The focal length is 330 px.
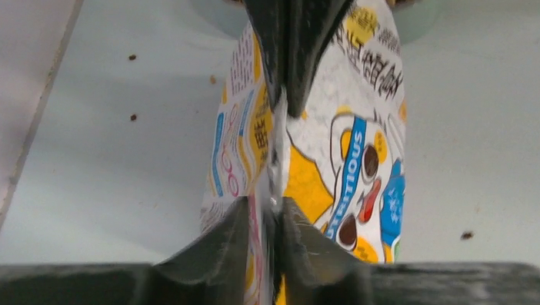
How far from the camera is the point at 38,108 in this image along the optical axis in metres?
0.512

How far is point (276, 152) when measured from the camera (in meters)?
0.140

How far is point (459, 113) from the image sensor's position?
389 mm

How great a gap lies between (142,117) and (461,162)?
0.416 metres

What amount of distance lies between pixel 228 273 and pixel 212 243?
2.4cm

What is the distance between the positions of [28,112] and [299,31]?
554 mm

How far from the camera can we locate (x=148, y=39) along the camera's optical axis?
49.2 centimetres

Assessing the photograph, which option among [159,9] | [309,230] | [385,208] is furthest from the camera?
[159,9]

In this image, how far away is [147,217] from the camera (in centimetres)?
44.2

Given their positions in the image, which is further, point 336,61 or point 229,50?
point 229,50

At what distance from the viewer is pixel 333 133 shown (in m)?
0.185

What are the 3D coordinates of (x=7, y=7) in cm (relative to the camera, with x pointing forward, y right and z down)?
(44.5, -35.2, -19.5)

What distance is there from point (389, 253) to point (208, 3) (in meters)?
0.418

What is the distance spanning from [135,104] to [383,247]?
392mm

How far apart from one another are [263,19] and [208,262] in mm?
80

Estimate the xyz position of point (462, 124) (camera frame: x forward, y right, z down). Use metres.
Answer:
(0.386, 0.225, -0.033)

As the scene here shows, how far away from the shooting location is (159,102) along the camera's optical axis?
1.540 ft

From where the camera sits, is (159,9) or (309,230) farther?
(159,9)

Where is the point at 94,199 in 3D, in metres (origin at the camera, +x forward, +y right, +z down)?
(0.463, -0.249, 0.067)

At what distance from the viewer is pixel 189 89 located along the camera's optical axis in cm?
46.4

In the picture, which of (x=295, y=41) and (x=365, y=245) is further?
(x=365, y=245)

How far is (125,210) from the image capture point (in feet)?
1.479

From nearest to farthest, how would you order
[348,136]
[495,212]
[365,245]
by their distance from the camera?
[348,136], [365,245], [495,212]
